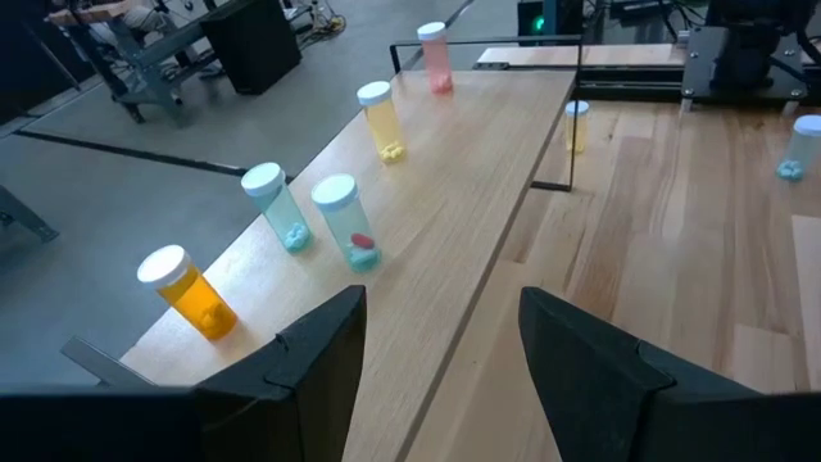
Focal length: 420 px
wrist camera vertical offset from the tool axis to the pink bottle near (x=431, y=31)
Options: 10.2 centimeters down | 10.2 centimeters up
10.2 centimeters up
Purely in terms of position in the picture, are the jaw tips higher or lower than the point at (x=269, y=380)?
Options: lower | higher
higher
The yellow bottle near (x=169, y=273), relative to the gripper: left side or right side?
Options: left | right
left
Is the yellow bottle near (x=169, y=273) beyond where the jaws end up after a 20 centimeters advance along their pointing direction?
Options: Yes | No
No
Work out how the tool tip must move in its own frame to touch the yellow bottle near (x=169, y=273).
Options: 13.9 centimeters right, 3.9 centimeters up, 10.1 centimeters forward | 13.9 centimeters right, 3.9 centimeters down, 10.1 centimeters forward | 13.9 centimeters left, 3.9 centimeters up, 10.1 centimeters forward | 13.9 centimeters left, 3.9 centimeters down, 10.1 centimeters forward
13.9 centimeters left, 3.9 centimeters down, 10.1 centimeters forward
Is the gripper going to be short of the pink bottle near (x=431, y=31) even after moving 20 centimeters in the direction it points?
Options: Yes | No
Yes
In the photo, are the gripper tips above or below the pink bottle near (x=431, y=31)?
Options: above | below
below
